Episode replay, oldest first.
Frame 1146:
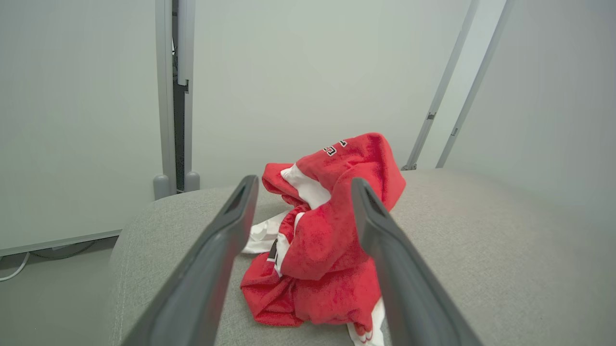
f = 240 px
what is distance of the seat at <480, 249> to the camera approximately 14.7 in
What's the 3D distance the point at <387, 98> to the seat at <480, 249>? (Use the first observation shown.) approximately 27.8 in
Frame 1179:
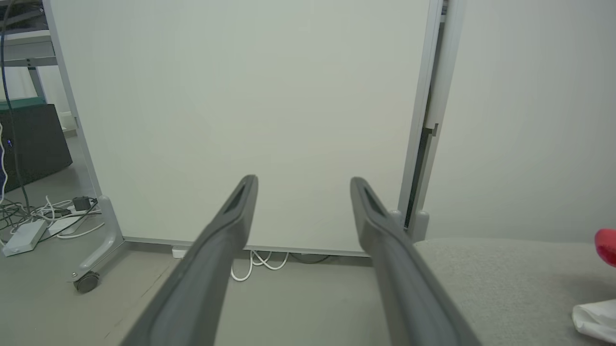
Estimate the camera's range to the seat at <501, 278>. approximately 12.2 in
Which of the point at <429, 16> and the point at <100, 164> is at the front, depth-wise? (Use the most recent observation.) the point at <429, 16>
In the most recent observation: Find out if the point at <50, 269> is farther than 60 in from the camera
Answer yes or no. no
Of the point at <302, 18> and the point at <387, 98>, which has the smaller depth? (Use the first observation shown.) the point at <302, 18>
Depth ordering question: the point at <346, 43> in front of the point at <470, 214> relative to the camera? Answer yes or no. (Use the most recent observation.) yes
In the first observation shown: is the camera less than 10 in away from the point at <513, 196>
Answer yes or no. no
